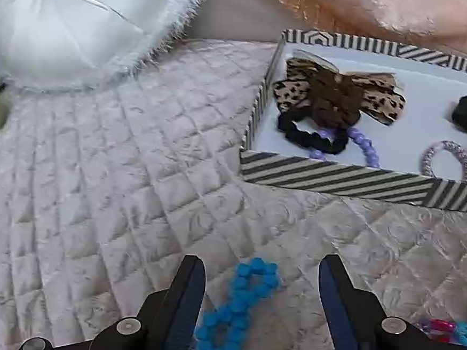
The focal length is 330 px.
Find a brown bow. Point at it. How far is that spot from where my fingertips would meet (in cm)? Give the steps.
Where the fingertips would meet: at (262, 264), depth ≈ 13.1 cm
Brown bow: at (335, 94), depth ≈ 29.3 cm
Forward = object depth - fingertip depth = 29.3 - 13.1 = 16.2 cm
Right of the fingertips ≈ 6.7 cm
Down from the fingertips ≈ -11.3 cm
Total distance = √(forward² + right² + down²) = √(16.2² + 6.7² + (-11.3)²) = 20.9 cm
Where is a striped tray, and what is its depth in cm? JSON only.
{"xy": [261, 166], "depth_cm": 24.8}
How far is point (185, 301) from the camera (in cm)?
9.3
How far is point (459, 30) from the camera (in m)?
0.344
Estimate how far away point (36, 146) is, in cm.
31.5
